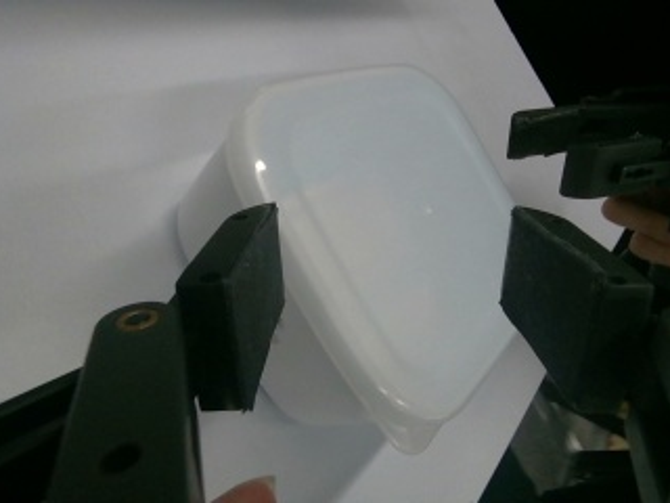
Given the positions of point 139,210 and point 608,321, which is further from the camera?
point 139,210

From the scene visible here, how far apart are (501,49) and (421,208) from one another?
37.4 cm

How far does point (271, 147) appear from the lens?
0.412 ft

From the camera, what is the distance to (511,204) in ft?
0.651

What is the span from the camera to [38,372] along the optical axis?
0.132m

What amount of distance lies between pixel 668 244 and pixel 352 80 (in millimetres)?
200

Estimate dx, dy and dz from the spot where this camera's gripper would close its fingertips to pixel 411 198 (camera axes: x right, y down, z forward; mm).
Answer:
(15, -14, 49)

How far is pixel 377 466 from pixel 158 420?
0.508 ft

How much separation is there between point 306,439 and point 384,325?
71mm

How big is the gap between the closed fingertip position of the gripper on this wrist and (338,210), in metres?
0.028

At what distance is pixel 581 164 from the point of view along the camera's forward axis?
18.9cm

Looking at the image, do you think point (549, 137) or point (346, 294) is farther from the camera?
point (549, 137)

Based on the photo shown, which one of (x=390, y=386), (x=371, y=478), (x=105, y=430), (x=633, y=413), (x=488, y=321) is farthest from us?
(x=371, y=478)

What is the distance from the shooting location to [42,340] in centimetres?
13.5

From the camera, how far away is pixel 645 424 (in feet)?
0.226

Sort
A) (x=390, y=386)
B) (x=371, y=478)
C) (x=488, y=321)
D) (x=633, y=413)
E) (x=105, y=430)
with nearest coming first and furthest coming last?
(x=105, y=430) < (x=633, y=413) < (x=390, y=386) < (x=488, y=321) < (x=371, y=478)

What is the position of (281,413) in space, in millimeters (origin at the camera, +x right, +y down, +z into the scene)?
(-20, 60, 170)

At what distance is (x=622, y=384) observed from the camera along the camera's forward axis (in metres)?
0.075

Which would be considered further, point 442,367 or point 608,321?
point 442,367

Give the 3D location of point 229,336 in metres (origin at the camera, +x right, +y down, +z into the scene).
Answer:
(-0.017, 0.014, 0.076)

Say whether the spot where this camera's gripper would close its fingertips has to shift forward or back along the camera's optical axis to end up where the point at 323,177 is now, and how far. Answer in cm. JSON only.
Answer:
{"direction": "forward", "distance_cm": 2.6}

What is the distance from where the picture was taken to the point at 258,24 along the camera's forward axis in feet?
0.790

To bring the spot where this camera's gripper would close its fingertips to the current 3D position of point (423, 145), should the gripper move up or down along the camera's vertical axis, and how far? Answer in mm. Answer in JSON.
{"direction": "up", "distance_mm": 36}

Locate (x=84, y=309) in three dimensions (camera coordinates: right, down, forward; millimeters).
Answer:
(-77, 18, 144)

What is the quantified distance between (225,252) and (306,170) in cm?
5.4

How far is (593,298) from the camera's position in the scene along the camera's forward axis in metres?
0.072

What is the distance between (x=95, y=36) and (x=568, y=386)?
20.0cm
